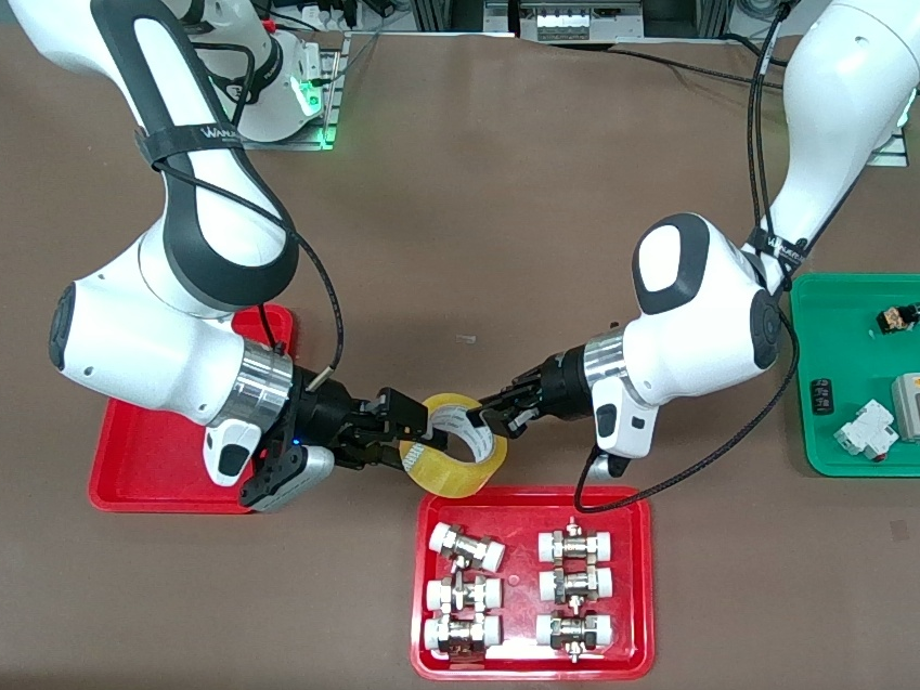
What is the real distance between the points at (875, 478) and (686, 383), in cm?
56.8
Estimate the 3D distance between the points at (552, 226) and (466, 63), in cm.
37.8
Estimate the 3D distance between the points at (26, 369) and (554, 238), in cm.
87.9
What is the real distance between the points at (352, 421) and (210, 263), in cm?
22.1
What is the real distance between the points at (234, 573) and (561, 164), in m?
0.846
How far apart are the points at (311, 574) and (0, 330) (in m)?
0.676
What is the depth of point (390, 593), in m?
1.019
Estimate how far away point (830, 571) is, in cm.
102.7
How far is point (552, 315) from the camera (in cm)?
116.1
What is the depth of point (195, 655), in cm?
99.2
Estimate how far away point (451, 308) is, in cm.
116.8
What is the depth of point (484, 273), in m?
1.187
